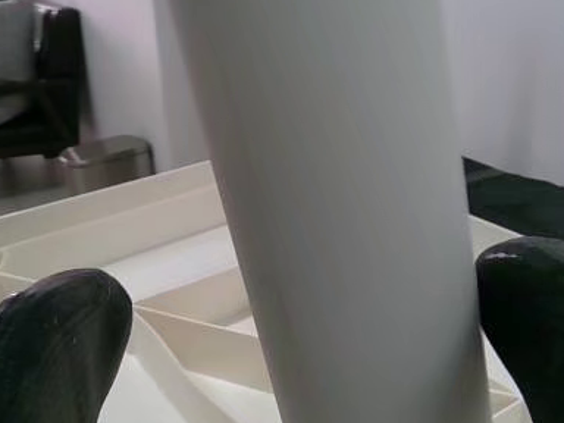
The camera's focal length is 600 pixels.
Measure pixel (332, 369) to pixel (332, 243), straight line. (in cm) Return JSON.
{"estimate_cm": 1.9}

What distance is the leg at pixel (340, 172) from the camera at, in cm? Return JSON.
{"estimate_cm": 7.1}

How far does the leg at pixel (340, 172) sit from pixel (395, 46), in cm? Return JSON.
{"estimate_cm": 1.6}

